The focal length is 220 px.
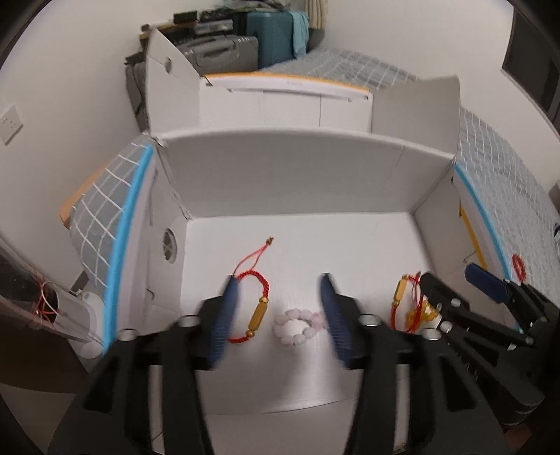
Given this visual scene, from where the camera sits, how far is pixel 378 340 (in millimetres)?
63

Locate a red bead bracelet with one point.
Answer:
(518, 267)

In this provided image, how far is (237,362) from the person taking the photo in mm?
176

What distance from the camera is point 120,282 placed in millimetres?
96

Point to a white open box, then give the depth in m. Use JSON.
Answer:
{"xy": [298, 174], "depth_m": 0.208}

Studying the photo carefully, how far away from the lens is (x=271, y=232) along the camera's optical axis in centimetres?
25.1

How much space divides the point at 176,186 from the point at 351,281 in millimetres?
213

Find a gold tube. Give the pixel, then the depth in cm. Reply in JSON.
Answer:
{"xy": [257, 311], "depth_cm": 19.9}

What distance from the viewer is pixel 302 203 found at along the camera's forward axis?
0.819 ft

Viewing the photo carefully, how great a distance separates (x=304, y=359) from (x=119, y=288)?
0.567 feet

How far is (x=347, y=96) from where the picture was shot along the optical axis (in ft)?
1.16

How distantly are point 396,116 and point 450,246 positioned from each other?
0.791 feet

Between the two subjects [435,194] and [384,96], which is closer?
[435,194]

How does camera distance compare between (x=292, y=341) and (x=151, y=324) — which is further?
(x=292, y=341)

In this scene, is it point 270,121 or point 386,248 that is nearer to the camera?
point 386,248

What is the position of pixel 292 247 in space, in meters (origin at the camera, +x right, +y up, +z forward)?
(0.016, -0.020, 0.244)

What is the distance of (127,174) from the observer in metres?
0.27

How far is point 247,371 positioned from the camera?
0.565ft

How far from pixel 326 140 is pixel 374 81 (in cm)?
79.7

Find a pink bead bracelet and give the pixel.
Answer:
(298, 325)

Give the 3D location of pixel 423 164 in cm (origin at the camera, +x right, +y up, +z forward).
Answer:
(16.9, 7.7, 20.2)
